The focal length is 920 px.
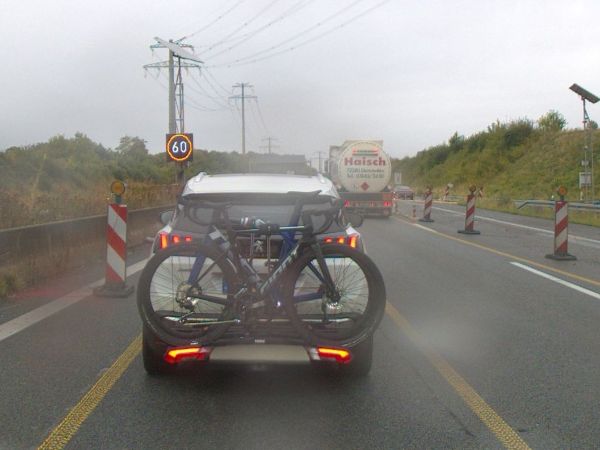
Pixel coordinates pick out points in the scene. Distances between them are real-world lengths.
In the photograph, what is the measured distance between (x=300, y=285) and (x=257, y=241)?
1.45 feet

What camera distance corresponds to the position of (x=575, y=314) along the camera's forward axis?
10913mm

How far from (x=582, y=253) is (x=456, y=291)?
8315mm

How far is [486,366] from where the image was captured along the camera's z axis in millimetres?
7873

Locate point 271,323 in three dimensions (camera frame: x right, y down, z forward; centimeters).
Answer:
(-20, 64, 628)

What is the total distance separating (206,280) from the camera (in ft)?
22.0

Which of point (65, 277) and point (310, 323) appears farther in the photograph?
point (65, 277)

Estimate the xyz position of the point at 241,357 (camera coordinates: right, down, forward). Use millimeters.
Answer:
(-377, 813, 5941)

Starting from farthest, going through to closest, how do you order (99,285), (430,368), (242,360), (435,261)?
(435,261) > (99,285) > (430,368) > (242,360)

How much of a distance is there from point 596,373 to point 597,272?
9.28 metres

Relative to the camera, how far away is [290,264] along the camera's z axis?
19.4ft

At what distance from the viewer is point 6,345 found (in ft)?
28.1

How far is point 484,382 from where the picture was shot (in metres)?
7.33

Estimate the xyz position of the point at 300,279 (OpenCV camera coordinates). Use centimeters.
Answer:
(0, 37, 662)

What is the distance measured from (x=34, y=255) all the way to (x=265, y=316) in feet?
28.1

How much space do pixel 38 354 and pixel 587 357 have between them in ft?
16.2

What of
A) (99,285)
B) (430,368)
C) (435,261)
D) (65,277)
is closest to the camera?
(430,368)

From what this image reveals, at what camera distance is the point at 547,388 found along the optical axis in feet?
22.5

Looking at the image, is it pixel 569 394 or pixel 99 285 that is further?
pixel 99 285

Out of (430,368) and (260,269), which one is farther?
(430,368)

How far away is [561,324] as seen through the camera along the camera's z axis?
10.3m

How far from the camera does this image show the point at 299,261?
602 cm

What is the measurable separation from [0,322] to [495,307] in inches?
234
